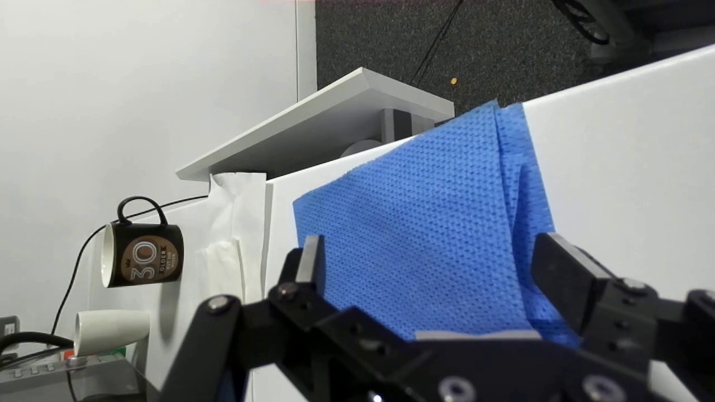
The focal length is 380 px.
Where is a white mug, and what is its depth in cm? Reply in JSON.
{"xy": [108, 328], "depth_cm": 61.7}
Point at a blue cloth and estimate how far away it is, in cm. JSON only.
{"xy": [430, 218], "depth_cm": 20.8}
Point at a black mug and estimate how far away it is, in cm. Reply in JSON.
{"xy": [142, 246], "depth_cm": 52.0}
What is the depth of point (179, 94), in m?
1.463
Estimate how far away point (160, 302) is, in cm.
62.6
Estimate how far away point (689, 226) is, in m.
0.141
